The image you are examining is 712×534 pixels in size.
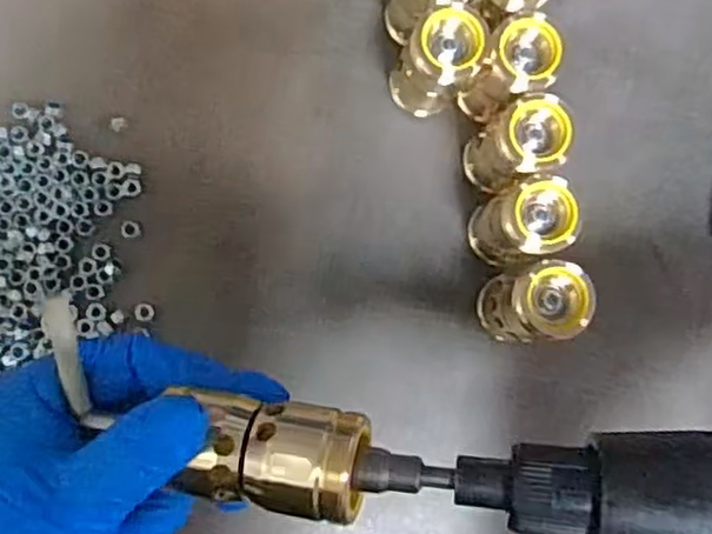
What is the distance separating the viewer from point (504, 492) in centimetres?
21.3

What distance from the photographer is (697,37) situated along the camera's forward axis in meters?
0.392

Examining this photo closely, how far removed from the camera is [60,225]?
351mm

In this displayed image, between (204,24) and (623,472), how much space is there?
271 millimetres

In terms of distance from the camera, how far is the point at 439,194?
15.03 inches

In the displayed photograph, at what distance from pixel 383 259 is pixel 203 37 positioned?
5.27 inches

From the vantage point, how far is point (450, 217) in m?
0.382

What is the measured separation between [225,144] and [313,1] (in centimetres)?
8.1

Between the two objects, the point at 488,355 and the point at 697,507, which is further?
the point at 488,355

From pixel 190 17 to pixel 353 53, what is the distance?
0.079 metres

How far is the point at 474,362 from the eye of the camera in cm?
37.8

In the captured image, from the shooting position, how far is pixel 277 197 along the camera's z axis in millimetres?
362

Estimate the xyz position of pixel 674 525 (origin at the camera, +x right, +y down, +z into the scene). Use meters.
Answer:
(0.078, 0.063, 0.196)

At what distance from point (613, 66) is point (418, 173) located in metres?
0.114

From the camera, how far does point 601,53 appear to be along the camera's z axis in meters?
0.401

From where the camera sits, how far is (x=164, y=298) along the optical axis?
352mm

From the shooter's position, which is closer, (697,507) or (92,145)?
(697,507)

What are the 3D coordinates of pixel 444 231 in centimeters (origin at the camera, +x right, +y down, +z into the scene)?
(4.2, -1.7, 38.1)

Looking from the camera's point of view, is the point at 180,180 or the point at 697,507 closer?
the point at 697,507

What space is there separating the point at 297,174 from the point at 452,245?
0.268 ft

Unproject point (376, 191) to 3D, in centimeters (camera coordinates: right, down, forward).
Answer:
(0.9, -3.6, 37.7)
